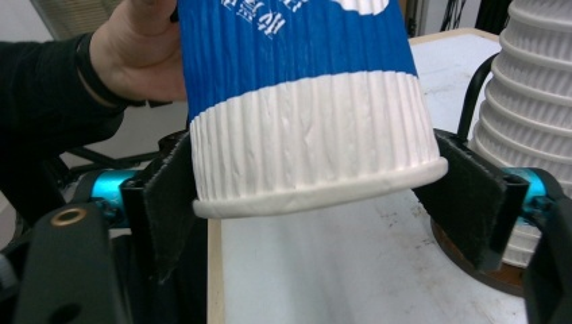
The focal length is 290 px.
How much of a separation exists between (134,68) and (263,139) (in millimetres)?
187

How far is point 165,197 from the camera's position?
79 millimetres

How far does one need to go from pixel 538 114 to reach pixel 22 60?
384 millimetres

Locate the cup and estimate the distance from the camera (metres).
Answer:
[297,101], 0.066 metres

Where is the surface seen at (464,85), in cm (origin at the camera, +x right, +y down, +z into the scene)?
(26.0, -11.0, 42.3)

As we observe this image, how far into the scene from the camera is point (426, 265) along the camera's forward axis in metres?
0.215

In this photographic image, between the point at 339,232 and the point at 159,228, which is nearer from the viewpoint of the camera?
the point at 159,228

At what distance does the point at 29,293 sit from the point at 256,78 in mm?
58

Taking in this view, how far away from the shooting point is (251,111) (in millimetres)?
69

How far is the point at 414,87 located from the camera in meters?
0.075

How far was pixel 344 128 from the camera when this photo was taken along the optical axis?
0.215ft

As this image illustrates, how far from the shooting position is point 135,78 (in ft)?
0.712

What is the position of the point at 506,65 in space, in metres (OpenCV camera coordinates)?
(0.114, -0.050, 0.151)

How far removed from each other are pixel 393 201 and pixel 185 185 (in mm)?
221

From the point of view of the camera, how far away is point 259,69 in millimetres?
68

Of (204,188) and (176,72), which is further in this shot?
(176,72)

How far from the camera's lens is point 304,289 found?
21.4 centimetres

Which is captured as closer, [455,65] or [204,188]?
[204,188]
